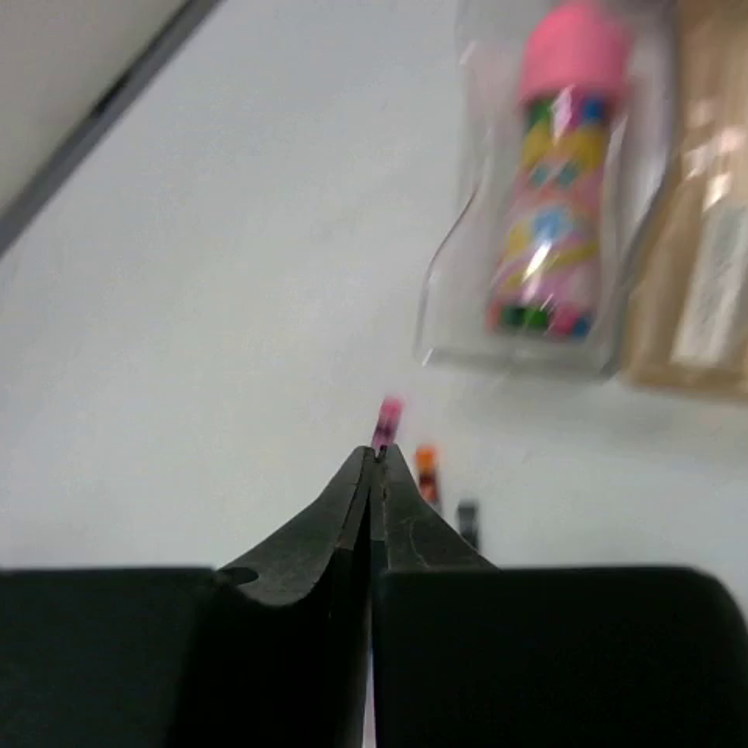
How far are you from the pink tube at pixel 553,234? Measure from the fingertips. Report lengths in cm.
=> 12.0
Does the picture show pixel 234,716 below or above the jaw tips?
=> below
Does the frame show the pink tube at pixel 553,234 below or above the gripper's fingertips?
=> above
